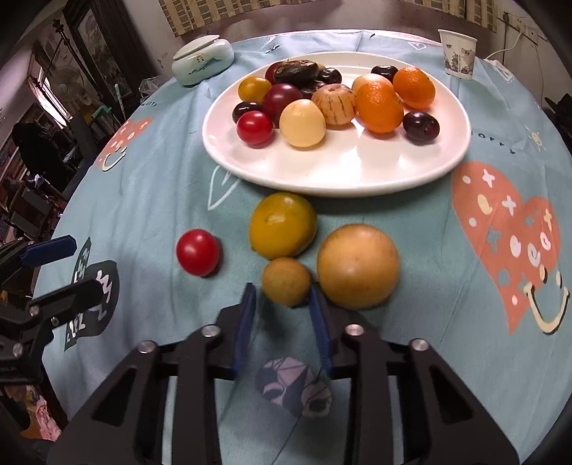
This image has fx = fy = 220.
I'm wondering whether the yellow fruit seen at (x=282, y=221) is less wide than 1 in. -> No
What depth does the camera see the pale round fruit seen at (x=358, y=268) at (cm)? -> It's 9.8 cm away.
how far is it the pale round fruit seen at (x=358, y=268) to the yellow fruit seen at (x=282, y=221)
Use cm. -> Around 4.6 cm, point to point.
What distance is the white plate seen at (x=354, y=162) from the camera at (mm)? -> Around 154 mm.
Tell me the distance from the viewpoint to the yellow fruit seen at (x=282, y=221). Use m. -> About 0.118 m from the camera.
